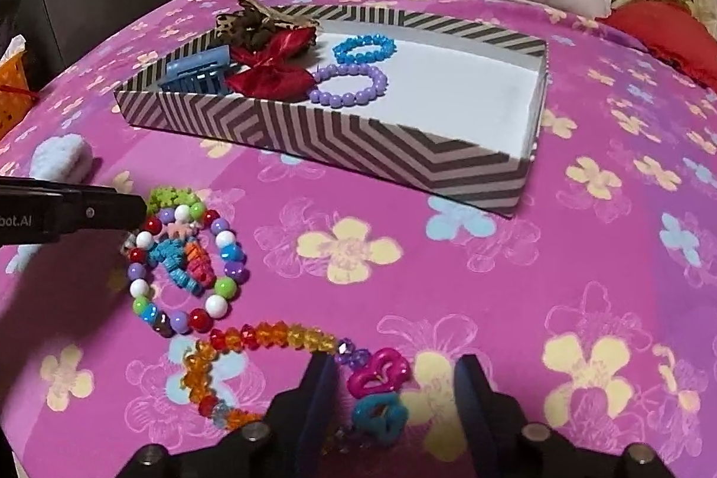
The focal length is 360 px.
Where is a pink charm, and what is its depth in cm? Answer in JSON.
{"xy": [385, 373], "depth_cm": 12.6}
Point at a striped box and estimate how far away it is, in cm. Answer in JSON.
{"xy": [458, 170], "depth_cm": 16.5}
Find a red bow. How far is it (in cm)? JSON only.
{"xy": [270, 80], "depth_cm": 24.1}
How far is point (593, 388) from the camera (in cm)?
12.4
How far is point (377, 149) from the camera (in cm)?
17.4
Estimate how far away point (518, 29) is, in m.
0.401
